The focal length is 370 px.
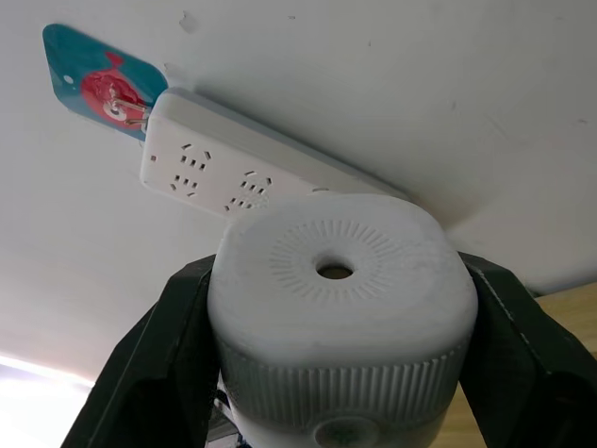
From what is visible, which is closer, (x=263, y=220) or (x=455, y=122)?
(x=263, y=220)

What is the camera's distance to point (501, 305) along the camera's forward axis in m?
0.067

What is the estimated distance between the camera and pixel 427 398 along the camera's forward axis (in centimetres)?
6.8

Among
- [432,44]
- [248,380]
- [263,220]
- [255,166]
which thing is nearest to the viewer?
[248,380]

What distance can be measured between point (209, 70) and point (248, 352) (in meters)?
0.189

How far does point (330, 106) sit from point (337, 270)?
6.25 inches

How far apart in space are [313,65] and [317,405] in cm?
18.2

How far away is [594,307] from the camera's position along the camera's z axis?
283mm

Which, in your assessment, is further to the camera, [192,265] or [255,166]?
[255,166]

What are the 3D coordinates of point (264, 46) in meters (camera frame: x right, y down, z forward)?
(-0.018, -0.095, 0.197)

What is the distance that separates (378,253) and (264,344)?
0.033 m

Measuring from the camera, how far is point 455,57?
187 millimetres

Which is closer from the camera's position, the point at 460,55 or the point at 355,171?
the point at 460,55

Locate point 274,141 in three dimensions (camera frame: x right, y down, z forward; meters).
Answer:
(-0.015, -0.051, 0.227)

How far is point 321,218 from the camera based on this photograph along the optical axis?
0.304 ft

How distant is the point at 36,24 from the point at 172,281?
0.209m

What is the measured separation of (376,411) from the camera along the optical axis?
0.218 feet

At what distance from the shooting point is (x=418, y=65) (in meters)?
0.194

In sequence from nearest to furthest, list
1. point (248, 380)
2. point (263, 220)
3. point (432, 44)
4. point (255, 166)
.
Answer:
point (248, 380) < point (263, 220) < point (432, 44) < point (255, 166)

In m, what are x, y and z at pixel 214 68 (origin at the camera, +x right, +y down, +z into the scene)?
(-0.048, -0.089, 0.210)

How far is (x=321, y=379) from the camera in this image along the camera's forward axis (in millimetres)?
62

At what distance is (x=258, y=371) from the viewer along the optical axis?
0.064 meters

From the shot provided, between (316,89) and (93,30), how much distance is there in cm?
12.6
